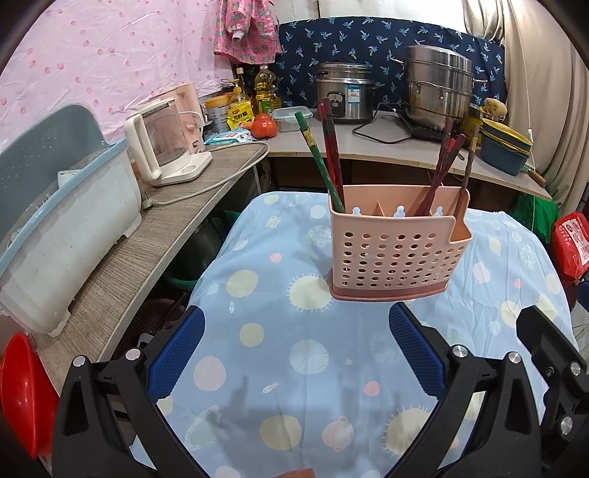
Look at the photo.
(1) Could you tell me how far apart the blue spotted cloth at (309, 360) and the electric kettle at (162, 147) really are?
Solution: About 569 mm.
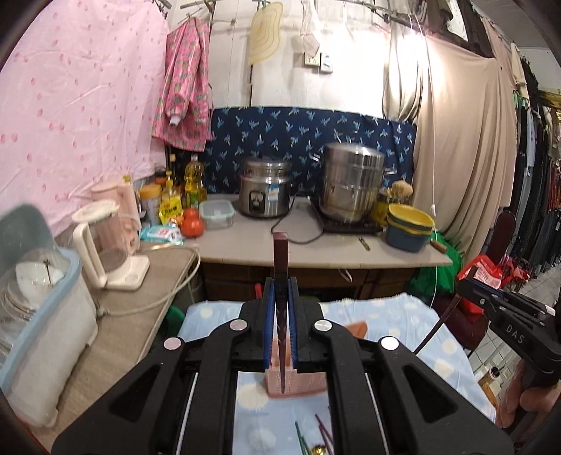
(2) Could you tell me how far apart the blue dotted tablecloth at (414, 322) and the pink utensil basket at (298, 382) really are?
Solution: About 379 mm.
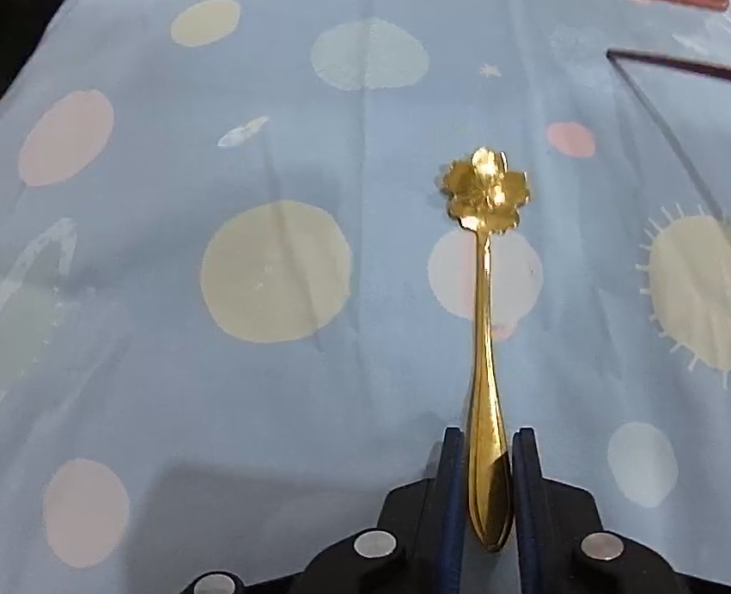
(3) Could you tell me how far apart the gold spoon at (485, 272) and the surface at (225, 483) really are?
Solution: About 95 mm.
